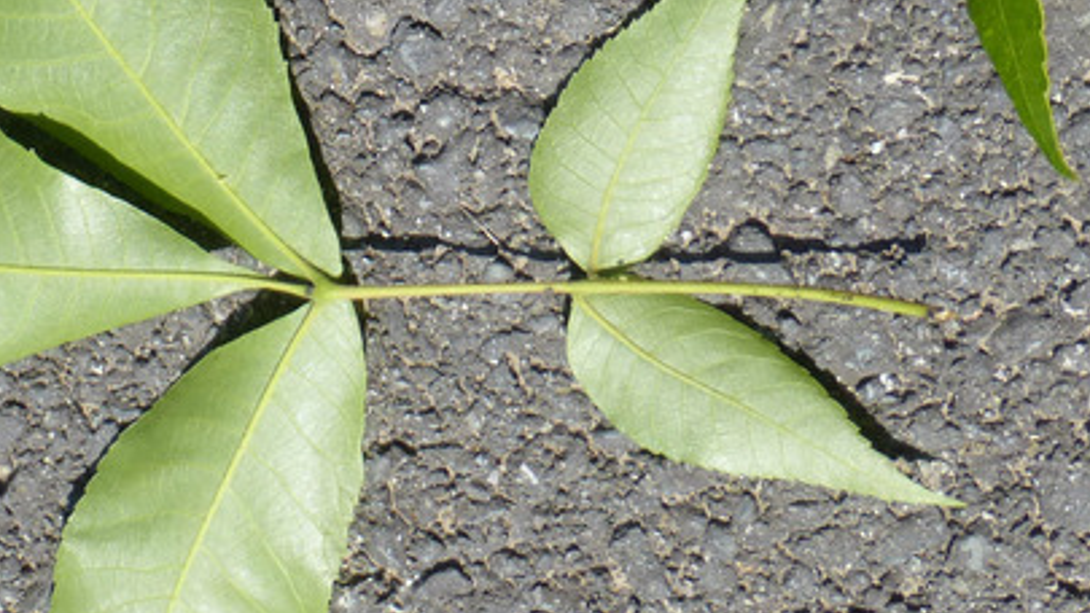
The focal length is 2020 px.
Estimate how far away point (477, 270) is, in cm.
35.9
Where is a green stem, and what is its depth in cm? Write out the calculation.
Location: (609, 289)
Endpoints: (270, 283), (932, 310)
Apparent size = sqrt((932 - 270)^2 + (310 - 283)^2) = 663 px
Actual size ≈ 11.4 cm
Distance = focal length * actual size / apparent size = 2020 * 11.4 / 663 = 34.7 cm
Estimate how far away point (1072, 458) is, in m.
0.35
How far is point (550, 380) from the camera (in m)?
0.36
